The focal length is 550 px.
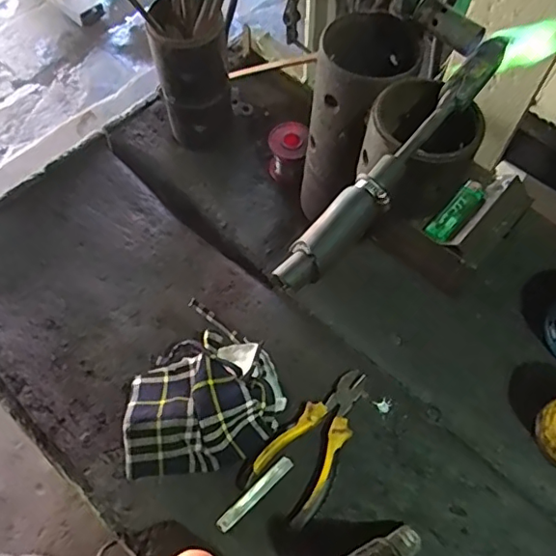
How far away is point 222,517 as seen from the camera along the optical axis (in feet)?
1.669

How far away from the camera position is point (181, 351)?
572 mm

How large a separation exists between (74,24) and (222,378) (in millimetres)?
2516

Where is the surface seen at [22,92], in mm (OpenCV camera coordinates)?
(-1077, -784, 2314)

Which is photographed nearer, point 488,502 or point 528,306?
point 488,502

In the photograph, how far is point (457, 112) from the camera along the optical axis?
16.83 inches

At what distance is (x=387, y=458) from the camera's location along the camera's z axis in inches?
21.03

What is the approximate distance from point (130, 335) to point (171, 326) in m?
0.045

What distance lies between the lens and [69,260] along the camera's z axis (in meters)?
0.644

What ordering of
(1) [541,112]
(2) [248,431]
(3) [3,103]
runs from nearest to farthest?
(2) [248,431] < (1) [541,112] < (3) [3,103]

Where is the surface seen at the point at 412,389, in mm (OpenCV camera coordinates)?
(139, 115, 566)

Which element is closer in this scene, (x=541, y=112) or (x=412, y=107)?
(x=412, y=107)

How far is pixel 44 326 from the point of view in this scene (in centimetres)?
60.4

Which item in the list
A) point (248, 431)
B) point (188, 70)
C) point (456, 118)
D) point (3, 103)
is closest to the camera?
point (456, 118)

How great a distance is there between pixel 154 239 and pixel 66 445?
247 millimetres

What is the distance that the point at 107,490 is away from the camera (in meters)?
0.521

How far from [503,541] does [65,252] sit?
0.552m

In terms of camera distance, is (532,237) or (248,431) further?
(532,237)

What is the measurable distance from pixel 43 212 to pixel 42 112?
1849 mm

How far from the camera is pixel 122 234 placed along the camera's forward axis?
65.4 centimetres

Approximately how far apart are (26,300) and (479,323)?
0.506 meters

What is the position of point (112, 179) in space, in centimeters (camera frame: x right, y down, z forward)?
(-20.4, -12.2, 67.8)

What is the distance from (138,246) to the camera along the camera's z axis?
2.131 feet
